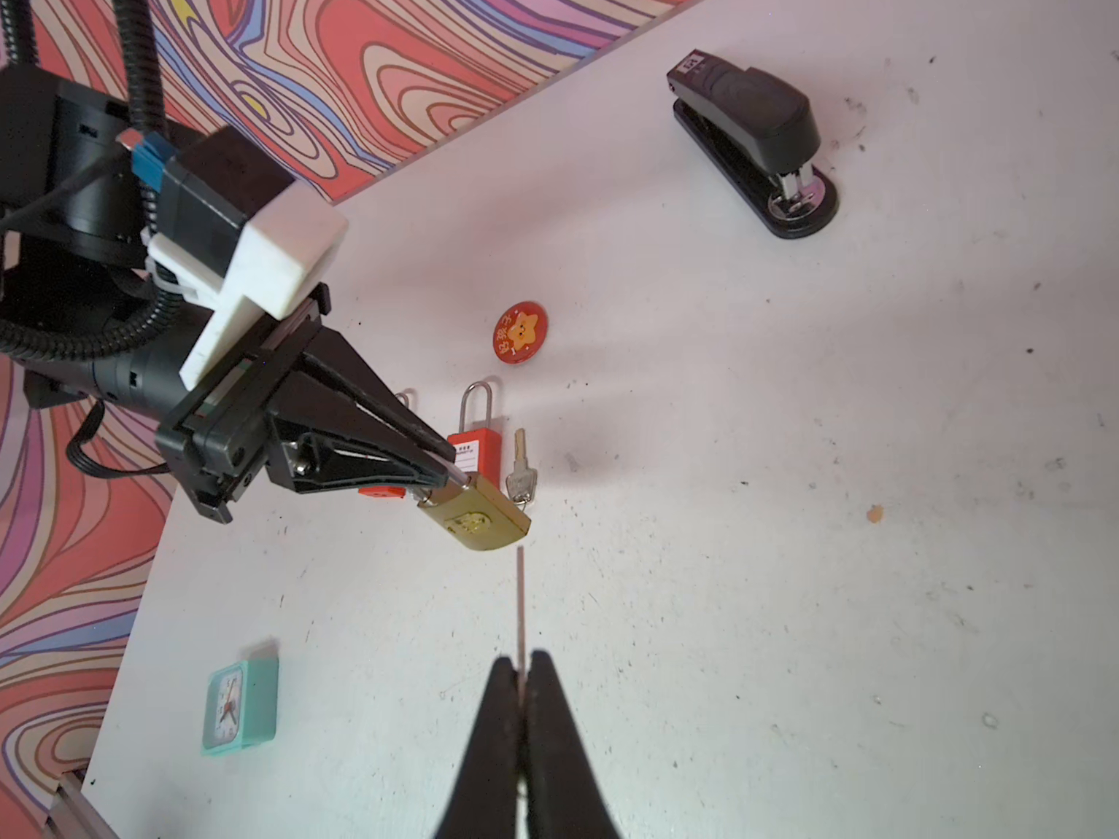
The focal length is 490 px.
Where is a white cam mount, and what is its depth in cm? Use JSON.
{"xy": [287, 245], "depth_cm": 15.1}
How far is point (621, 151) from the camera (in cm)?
39.1
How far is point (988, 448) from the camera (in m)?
0.21
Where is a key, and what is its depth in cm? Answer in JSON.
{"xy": [521, 482], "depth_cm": 34.4}
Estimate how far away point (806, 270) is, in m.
0.28
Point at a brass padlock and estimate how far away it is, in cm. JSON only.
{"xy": [472, 509], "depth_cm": 24.5}
